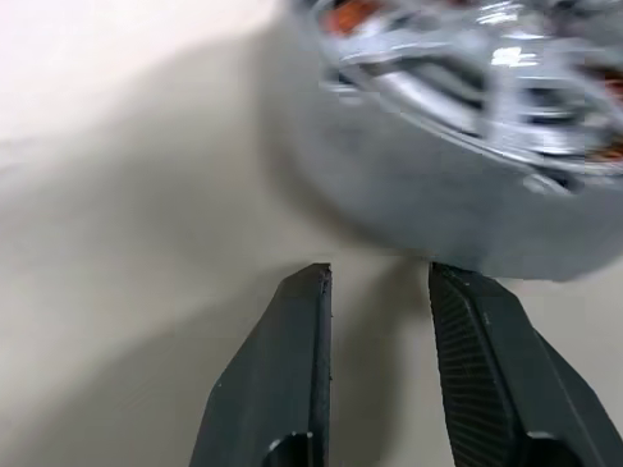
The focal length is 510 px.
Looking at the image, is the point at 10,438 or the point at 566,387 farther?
the point at 10,438

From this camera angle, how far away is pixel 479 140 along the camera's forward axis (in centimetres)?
7.9

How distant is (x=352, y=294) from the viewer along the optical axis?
103 millimetres

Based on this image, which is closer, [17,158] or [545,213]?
[545,213]

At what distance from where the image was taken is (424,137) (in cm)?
8.0

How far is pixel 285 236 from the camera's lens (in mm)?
107

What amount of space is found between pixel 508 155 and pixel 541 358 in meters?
0.032

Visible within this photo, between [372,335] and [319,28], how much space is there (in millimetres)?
60

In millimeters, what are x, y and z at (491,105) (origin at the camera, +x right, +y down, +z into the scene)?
(31, -22, 85)

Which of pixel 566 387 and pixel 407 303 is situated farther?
pixel 407 303

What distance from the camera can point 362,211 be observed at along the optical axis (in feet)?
0.316

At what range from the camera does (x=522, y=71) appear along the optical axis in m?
0.095

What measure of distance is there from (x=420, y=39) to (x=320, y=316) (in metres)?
0.057

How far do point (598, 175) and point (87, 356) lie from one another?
9.4 centimetres

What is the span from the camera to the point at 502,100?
0.087 m

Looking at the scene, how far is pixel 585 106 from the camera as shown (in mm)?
95

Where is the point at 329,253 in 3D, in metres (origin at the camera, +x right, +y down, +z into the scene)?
(0.004, 0.004, 0.106)

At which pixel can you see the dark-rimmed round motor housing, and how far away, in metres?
(467, 204), 0.085 metres

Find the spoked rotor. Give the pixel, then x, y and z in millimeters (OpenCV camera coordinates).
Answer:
(504, 50), at (38, -36, 98)
